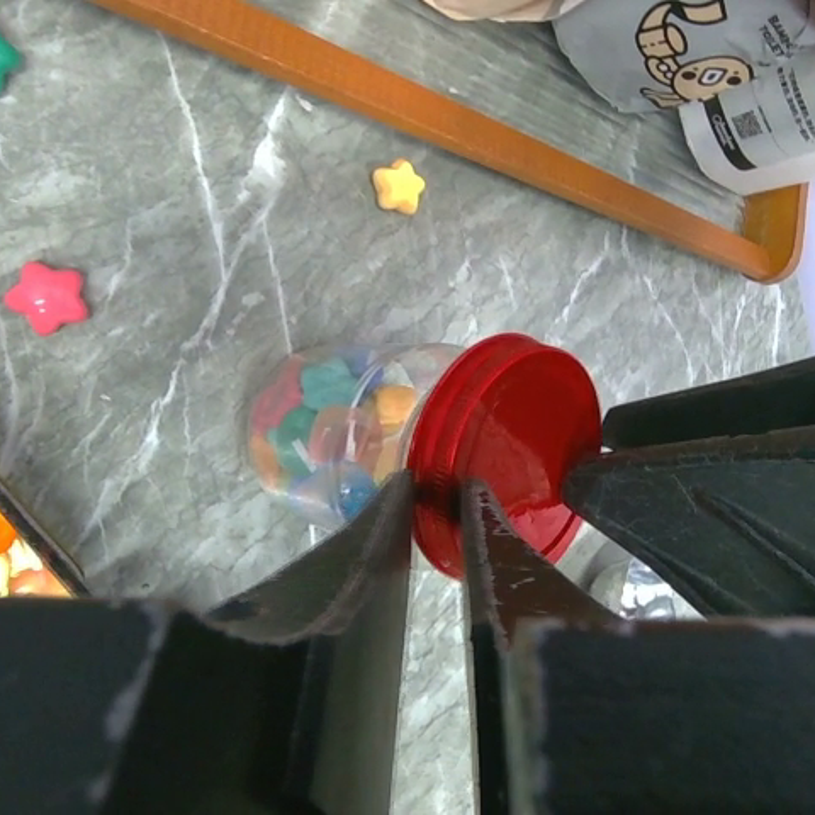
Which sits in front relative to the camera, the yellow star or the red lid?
The nearer one is the red lid.

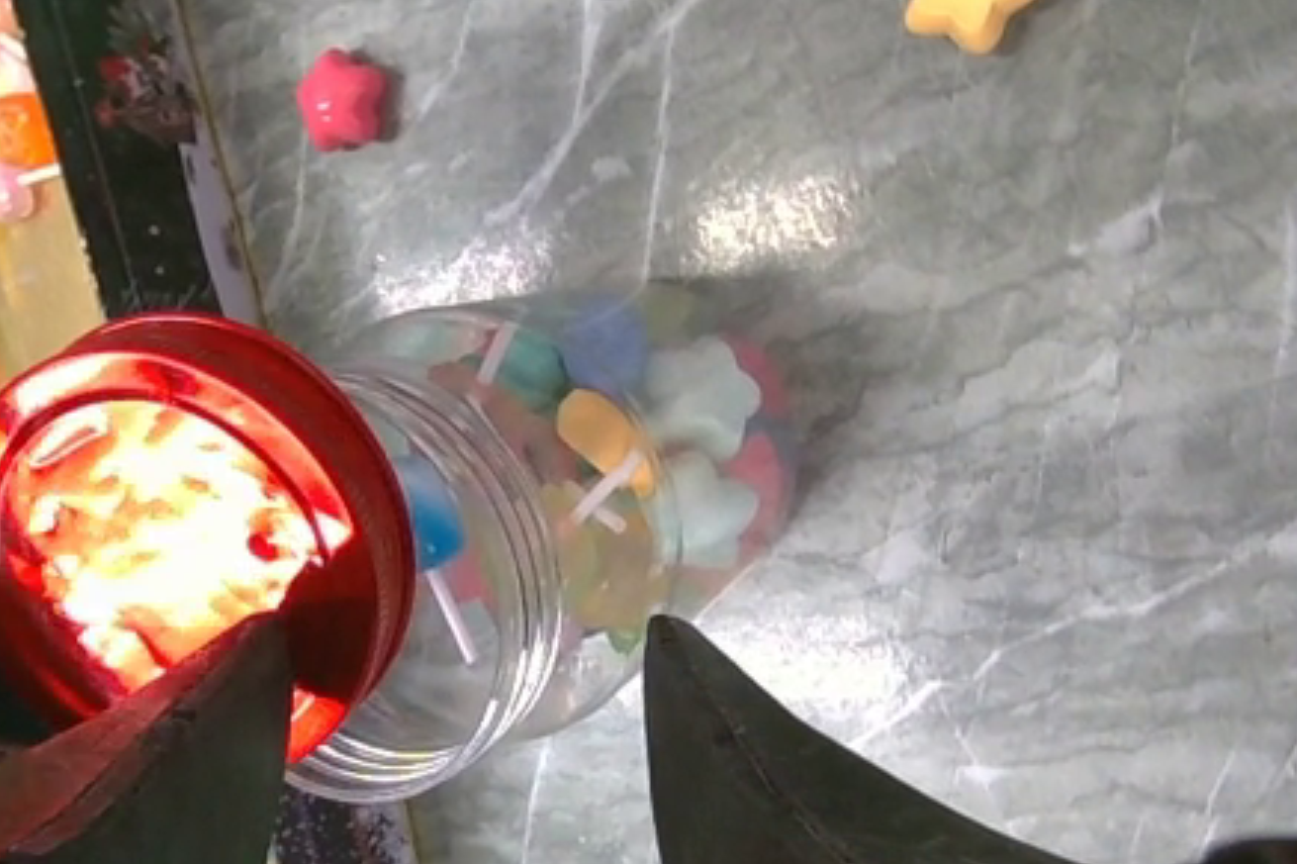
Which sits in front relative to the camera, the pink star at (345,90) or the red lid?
The nearer one is the red lid.

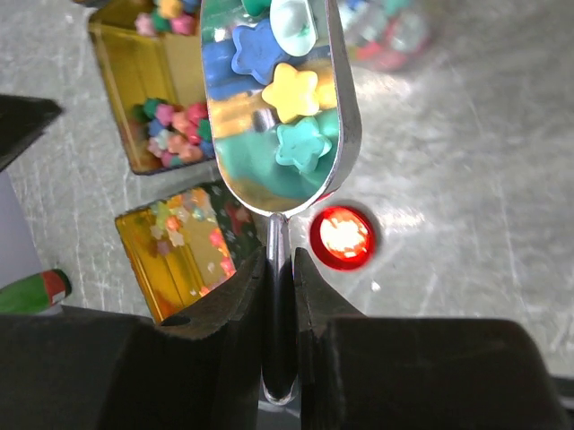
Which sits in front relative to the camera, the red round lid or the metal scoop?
The nearer one is the metal scoop.

